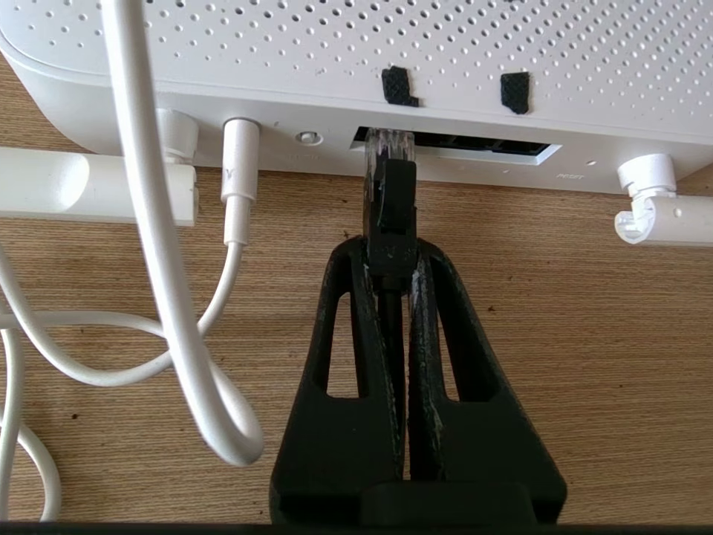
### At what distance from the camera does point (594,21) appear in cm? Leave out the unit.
13.2

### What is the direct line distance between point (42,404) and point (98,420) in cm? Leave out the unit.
1.4

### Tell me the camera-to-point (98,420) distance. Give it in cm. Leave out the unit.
11.7

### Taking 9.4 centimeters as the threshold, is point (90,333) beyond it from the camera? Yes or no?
yes

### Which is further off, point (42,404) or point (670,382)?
point (670,382)

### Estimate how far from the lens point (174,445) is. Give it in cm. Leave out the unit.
11.9

